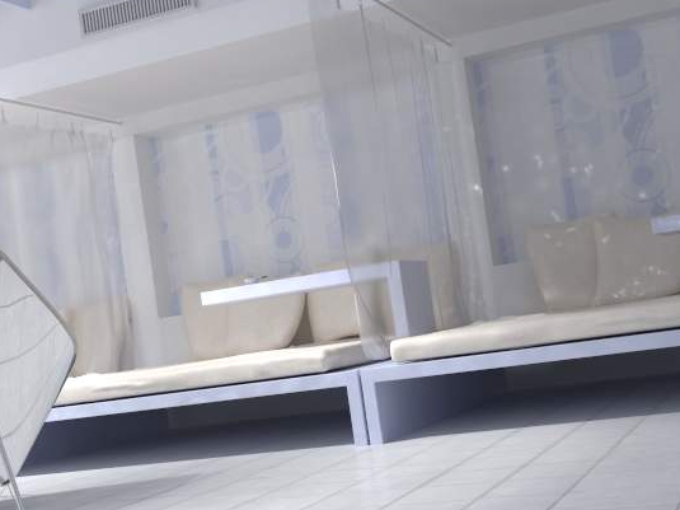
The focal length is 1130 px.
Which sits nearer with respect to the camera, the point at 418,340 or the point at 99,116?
the point at 418,340

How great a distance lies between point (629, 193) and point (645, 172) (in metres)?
0.14

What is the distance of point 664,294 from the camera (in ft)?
18.6

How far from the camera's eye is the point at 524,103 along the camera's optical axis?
646cm

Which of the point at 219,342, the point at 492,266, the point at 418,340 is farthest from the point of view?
the point at 219,342

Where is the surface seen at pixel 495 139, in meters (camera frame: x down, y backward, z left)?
(-0.66, -6.52, -0.89)

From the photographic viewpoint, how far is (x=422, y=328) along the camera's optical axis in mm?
5131

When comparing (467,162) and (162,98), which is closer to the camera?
(467,162)

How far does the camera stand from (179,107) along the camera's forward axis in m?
7.09

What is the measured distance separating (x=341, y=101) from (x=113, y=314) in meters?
2.67

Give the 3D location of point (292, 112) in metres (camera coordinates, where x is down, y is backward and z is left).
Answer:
(-0.88, -7.01, 0.29)

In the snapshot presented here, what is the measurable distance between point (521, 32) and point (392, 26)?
787 millimetres

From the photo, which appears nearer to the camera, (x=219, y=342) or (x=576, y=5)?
(x=576, y=5)

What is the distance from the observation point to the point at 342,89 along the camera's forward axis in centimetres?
480

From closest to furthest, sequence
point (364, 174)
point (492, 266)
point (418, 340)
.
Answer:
point (418, 340)
point (364, 174)
point (492, 266)

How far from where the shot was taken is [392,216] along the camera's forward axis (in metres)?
5.15

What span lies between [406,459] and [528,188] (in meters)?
2.98

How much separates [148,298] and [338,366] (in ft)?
9.28

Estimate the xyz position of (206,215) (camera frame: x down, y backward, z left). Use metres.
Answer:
(-0.25, -7.25, 0.86)

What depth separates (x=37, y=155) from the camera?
6424 mm

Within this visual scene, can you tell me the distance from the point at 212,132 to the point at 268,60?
1.06 m

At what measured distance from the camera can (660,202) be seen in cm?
616

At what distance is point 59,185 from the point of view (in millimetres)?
6544
